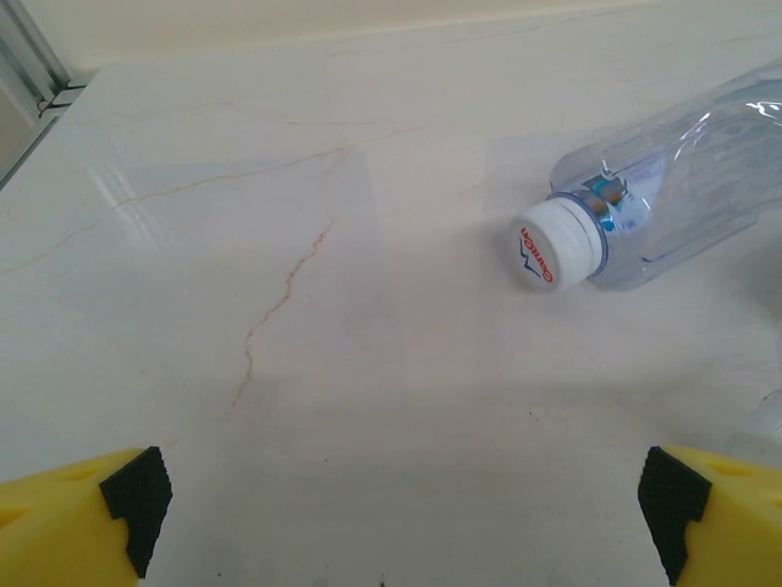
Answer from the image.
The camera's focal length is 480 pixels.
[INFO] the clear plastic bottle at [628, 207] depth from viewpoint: 16 cm
